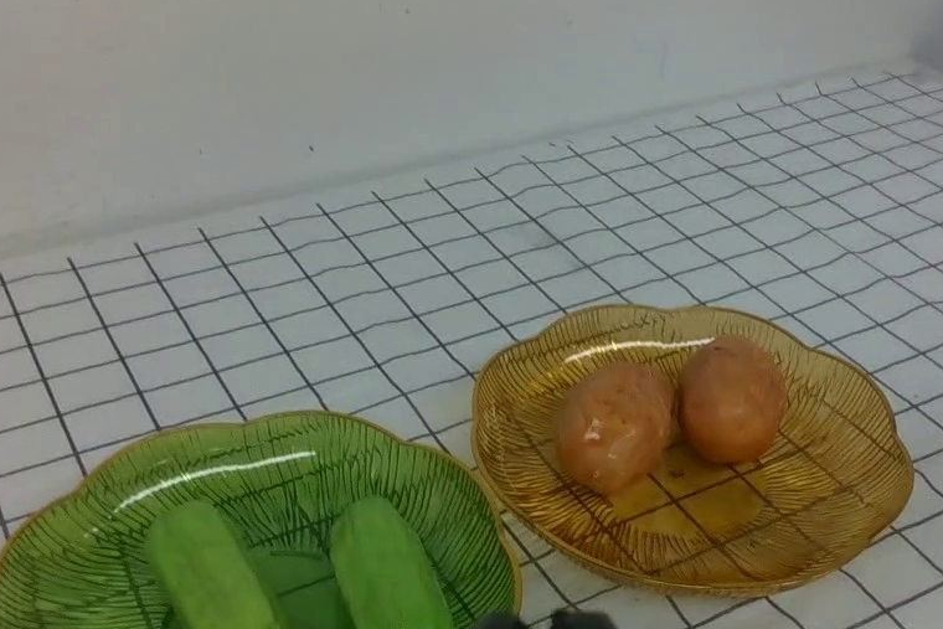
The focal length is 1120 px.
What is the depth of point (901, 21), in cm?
114.6
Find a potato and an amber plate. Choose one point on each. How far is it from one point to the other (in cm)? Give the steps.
Potato: pixel (613, 423), depth ≈ 61.0 cm
Amber plate: pixel (746, 529), depth ≈ 63.2 cm
Gap in the image plane ≈ 9.7 cm
Depth gap = 63.2 − 61.0 = 2.2 cm
Distance = √(gap in the image plane² + depth gap²) = √(9.7² + 2.2²) = 9.9 cm
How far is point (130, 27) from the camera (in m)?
0.776
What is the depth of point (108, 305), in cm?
77.4
